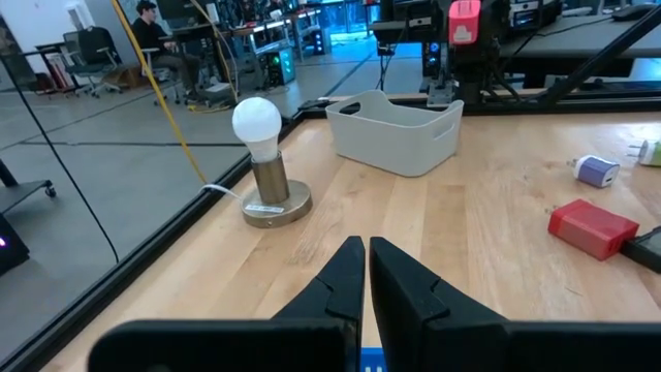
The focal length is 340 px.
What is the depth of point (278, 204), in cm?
44.7
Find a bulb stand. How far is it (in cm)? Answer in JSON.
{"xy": [276, 205], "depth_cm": 44.5}
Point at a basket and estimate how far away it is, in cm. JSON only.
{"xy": [400, 138], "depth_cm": 47.7}
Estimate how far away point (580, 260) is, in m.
0.322
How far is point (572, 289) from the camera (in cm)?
29.6
